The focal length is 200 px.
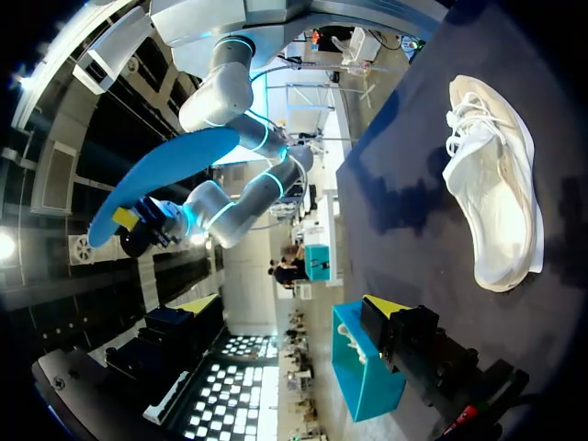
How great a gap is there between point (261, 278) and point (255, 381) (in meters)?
4.23

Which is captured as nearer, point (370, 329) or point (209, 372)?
point (370, 329)

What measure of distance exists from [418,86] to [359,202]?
512 millimetres

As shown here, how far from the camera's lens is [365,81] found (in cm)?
179.6

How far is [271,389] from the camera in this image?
532.8cm

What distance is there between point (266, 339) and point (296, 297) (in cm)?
229.0

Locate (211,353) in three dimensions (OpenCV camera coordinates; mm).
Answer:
(-3292, 5242, 6185)

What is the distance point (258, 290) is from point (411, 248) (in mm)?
7284

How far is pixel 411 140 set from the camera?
0.36 meters

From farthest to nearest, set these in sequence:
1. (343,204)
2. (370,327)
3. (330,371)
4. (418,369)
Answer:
(330,371) → (343,204) → (370,327) → (418,369)

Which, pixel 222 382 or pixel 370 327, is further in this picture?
pixel 222 382

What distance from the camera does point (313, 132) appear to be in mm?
3838

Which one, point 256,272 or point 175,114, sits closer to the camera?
point 175,114

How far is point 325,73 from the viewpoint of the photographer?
2.59 meters

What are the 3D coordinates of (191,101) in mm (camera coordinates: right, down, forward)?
(-231, -284, 336)

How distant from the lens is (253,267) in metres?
7.11

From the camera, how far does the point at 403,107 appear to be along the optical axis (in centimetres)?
35.5

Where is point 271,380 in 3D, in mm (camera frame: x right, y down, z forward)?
(-790, 5900, 5593)

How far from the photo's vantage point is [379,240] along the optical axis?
23.02 inches

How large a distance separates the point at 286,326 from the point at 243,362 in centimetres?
236.9

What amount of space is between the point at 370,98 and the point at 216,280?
24.818ft

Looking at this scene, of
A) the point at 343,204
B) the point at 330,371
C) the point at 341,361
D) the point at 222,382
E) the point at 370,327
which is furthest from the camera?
the point at 222,382

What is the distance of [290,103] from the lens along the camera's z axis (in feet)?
9.81
